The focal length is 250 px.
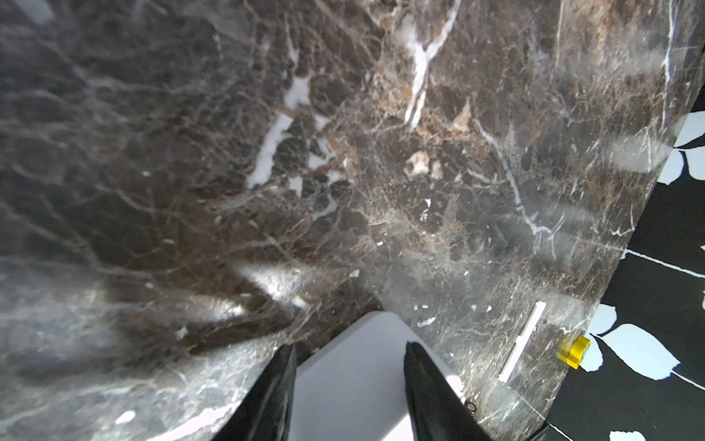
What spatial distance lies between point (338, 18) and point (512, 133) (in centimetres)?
13.4

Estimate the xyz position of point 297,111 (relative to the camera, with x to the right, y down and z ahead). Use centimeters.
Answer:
(-1.7, -3.3, 8.5)

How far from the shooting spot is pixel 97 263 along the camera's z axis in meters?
0.068

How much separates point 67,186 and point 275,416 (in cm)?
8.0

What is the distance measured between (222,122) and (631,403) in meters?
0.802

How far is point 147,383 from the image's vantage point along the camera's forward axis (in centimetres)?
8.4

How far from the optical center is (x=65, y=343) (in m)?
0.069

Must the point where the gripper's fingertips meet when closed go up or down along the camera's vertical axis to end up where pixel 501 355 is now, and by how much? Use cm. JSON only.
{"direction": "down", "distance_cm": 9.1}

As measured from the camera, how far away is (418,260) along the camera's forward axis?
0.143 m

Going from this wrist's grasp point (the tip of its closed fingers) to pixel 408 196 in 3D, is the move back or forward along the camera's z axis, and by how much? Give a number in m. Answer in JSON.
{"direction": "forward", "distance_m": 0.030}

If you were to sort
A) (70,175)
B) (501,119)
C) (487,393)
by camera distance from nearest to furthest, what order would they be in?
(70,175) → (501,119) → (487,393)

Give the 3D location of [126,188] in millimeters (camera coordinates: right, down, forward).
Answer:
(-60, -7, 67)

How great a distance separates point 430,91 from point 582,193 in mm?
259

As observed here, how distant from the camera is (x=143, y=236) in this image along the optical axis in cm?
7.2

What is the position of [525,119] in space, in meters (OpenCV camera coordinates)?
(0.119, -0.058, 0.164)

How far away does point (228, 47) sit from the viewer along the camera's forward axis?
0.231 feet

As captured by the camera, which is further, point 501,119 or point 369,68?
point 501,119

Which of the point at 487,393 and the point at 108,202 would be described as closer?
the point at 108,202

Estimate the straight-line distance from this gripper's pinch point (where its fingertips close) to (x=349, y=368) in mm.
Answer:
15

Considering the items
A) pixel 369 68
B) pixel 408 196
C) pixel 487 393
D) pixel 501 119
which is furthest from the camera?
pixel 487 393

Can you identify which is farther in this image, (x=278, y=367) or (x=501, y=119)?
(x=501, y=119)

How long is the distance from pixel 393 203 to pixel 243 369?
0.094 metres

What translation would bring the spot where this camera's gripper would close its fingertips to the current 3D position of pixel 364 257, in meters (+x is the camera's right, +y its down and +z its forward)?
(0.009, -0.031, 0.025)

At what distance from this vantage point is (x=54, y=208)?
6.1 cm

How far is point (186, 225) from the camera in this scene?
0.077m

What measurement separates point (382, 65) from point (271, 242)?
0.078 m

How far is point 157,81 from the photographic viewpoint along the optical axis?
0.065m
